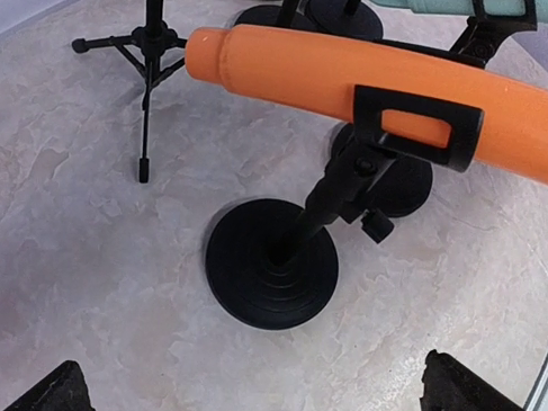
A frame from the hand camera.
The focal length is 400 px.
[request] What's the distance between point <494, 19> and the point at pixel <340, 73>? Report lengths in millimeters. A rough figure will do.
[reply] Looks like 170 millimetres.
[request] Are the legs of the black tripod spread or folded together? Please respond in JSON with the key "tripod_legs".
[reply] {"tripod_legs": "spread"}
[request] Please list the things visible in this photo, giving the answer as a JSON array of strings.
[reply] ["orange cylindrical object", "pale green object", "black stands with round bases", "black tripod legs", "pale marbled floor", "black gripper tips"]
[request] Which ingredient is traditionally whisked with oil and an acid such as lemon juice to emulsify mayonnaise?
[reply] Egg yolk
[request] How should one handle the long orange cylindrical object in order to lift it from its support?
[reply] Grip it firmly around its body and lift it gently, keeping the black support beneath it steady.
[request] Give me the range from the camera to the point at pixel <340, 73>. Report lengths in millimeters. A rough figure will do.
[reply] 135 millimetres.
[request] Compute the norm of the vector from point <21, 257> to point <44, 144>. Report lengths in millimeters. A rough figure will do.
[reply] It comes to 110 millimetres.
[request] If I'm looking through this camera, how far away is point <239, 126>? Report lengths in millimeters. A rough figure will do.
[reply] Roughly 386 millimetres.
